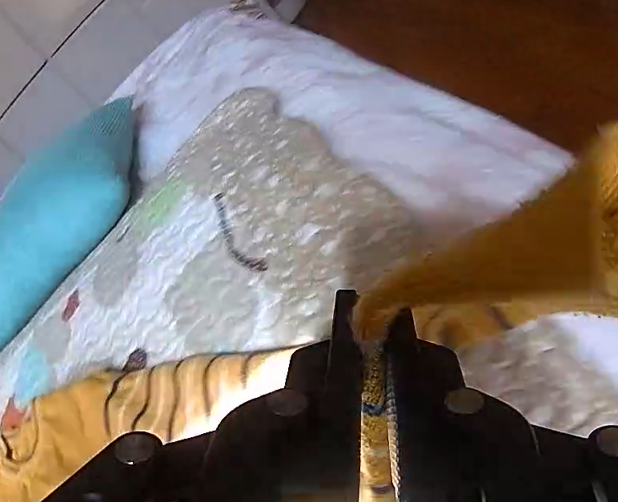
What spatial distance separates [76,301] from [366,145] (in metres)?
0.430

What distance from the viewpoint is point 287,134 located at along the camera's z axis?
446mm

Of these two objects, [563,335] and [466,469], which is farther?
[563,335]

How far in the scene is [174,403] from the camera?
341 millimetres

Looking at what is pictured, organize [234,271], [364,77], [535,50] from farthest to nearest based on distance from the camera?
[535,50] → [364,77] → [234,271]

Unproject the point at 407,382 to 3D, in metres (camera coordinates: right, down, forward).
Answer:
(0.018, 0.026, 0.091)

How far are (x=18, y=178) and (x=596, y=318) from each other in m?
0.779

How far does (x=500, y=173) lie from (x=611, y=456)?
259mm

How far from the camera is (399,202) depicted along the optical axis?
321 millimetres

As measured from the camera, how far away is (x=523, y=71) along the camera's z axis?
110.8cm

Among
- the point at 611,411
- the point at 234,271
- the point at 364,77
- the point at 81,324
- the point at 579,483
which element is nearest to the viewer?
the point at 579,483

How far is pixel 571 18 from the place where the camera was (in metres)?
1.082

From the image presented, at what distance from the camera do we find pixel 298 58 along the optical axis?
0.618 metres

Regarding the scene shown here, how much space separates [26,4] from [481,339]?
6.948ft

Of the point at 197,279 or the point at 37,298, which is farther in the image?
the point at 37,298

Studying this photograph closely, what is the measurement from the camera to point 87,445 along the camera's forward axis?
1.300ft

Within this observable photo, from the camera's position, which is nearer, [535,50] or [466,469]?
[466,469]

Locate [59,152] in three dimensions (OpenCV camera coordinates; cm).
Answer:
(-37.4, -13.2, 65.6)

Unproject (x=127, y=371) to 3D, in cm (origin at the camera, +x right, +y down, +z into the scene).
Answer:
(-17.2, 11.7, 43.7)

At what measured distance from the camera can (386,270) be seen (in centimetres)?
30.2

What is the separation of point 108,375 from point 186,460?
39.6cm

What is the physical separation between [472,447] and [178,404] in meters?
0.303

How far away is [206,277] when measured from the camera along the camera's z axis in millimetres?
425
